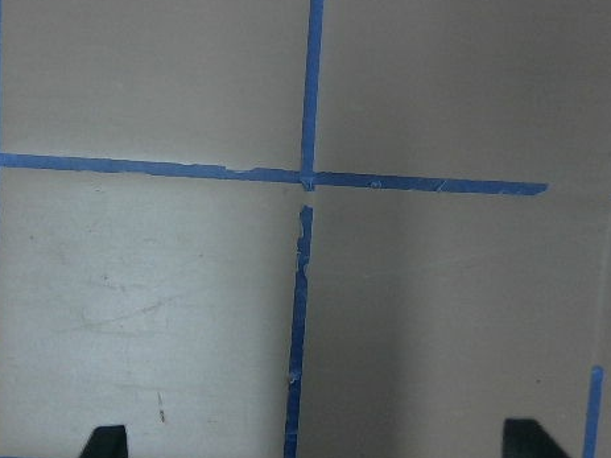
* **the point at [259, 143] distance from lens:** 46.4 cm
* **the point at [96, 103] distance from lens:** 45.1 cm
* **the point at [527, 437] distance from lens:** 13.8 cm
